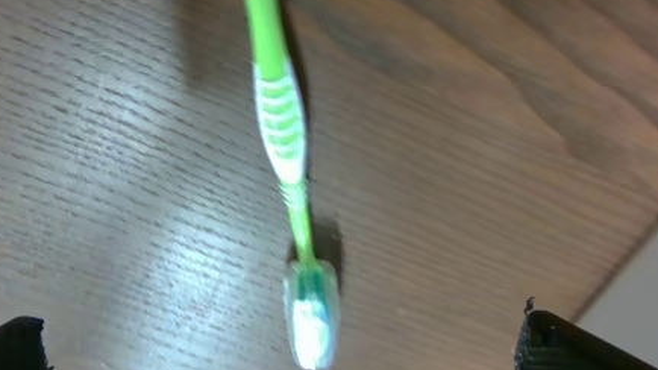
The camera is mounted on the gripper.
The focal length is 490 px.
Compared with the point at x=187, y=310, is the point at x=173, y=169 closer to the camera? -> yep
Compared with the point at x=9, y=355, is the point at x=219, y=294 closer to the camera? -> nope
Not the pixel distance, the real one: how far is the point at x=9, y=355 from the point at x=587, y=191? Answer in cm. -> approx. 18 centimeters
Q: distance between the point at x=164, y=281 and the point at x=219, y=294? Answer in cm. -> approx. 2 centimeters
Compute the depth of the point at x=164, y=281 in camera coordinates. Answer in cm. -> approx. 18 centimeters
Depth to the point at x=502, y=141, please. Answer in cm. -> approx. 17 centimeters
I'm checking: the point at x=587, y=191 further than 30 centimeters from the camera? -> nope
